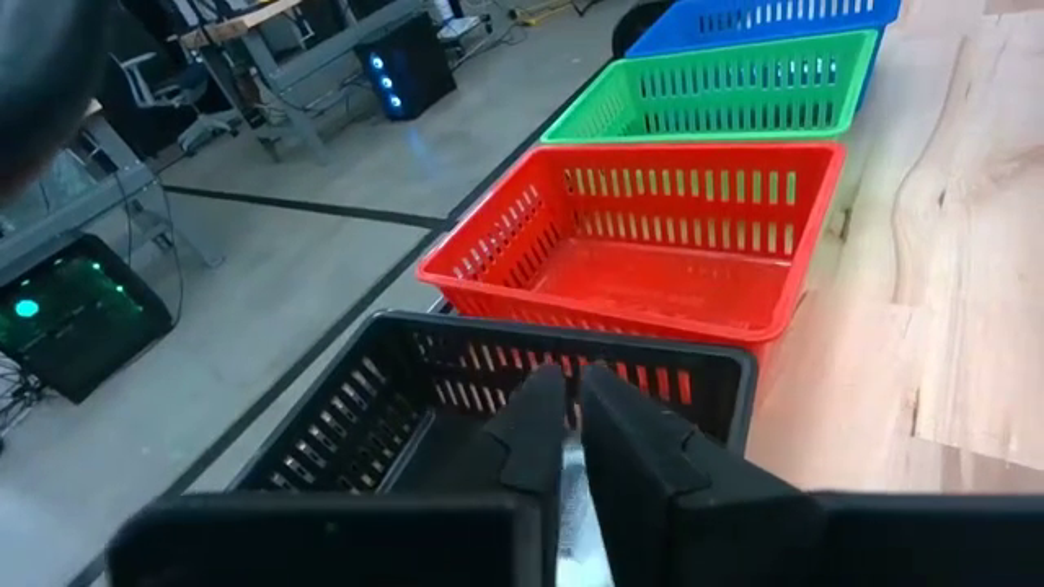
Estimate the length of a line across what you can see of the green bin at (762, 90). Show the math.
Physical size ≈ 15.5 cm
Edges: (561, 118), (863, 81)
Size in pixels = √((863 − 561)² + (118 − 81)²) = 304 px
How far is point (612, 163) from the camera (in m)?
0.270
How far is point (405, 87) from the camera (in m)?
3.320
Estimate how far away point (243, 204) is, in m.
3.253
